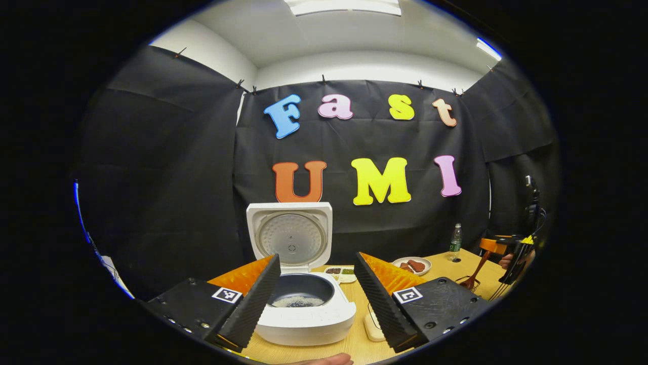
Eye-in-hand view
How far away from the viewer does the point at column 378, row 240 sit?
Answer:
818 mm.
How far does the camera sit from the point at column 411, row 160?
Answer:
863 mm.
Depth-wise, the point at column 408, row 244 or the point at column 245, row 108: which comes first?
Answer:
The point at column 408, row 244.
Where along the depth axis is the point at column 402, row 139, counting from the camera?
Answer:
885 mm.
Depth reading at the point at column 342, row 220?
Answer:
869 mm.
